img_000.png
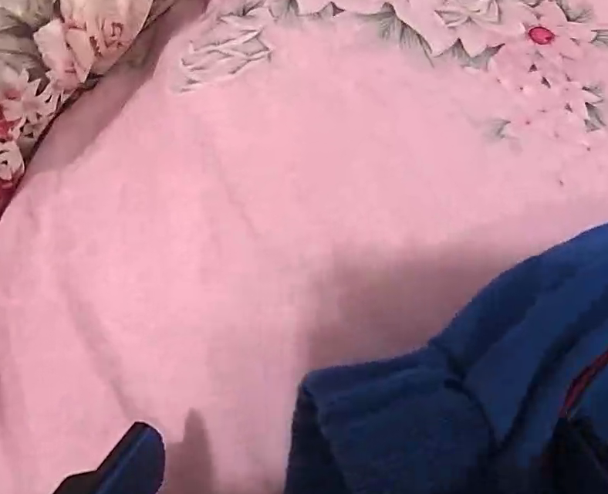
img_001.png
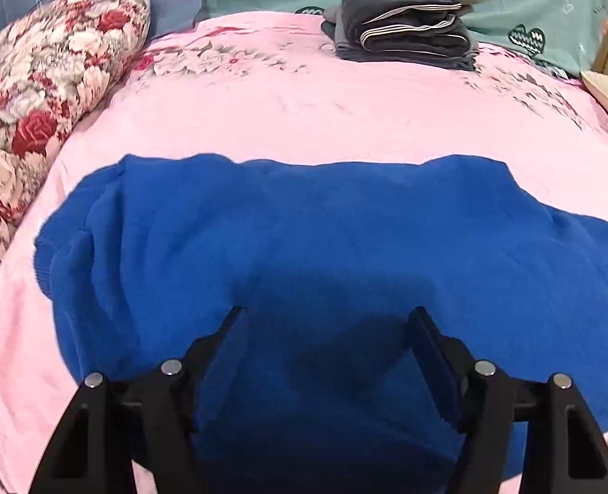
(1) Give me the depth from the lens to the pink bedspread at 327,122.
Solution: about 10 inches
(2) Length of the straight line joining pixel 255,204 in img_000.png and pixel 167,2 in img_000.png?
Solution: about 7 inches
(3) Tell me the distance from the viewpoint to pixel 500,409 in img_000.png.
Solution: about 3 inches
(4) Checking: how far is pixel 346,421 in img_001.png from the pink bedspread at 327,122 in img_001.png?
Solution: about 10 inches
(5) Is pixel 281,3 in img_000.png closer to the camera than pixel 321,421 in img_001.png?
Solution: nope
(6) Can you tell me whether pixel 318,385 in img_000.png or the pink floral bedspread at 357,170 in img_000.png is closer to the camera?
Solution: pixel 318,385 in img_000.png
